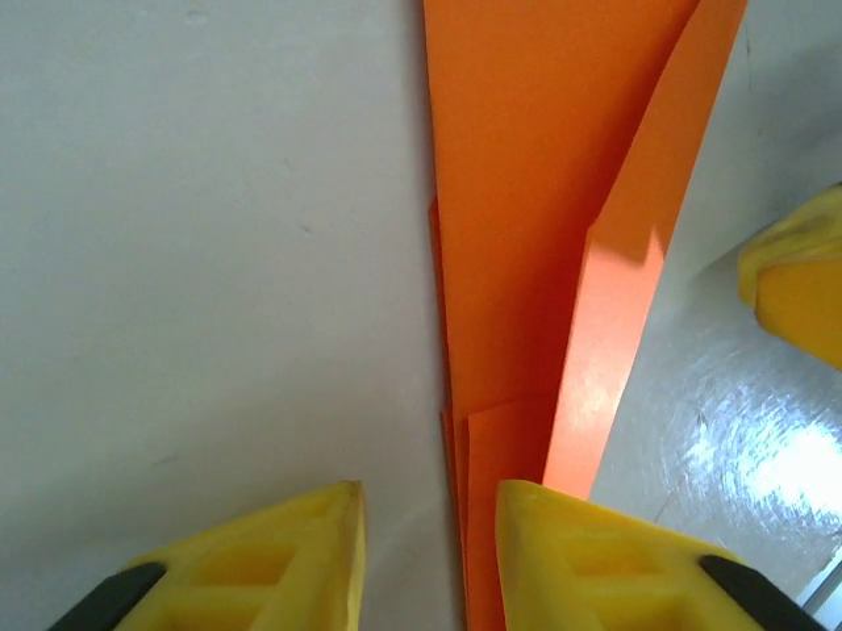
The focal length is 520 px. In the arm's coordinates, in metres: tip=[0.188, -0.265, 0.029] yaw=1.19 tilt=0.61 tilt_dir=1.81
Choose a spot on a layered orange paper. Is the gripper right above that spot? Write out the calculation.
Layered orange paper: at (571, 104)
Going straight down, the gripper lands at: (396, 479)
Error right in the image ≈ 0.042 m
Error up in the image ≈ 0.078 m
Image right, in the arm's axes = (cos(yaw), sin(yaw)) = (cos(1.19), sin(1.19)) = (0.372, 0.928)
Image up, in the arm's axes = (-sin(yaw), cos(yaw)) = (-0.928, 0.372)
Move = error right · image right + error up · image up = 0.042 · (0.372, 0.928) + 0.078 · (-0.928, 0.372) = (-0.057, 0.068) m
New position = tip + move = (0.188, -0.265) + (-0.057, 0.068) = (0.131, -0.197) m
Length of the move = √((-0.057)² + 0.068²) = 0.089 m
Lined up (within 0.02 m)? 0.089 ≥ 0.02, so no
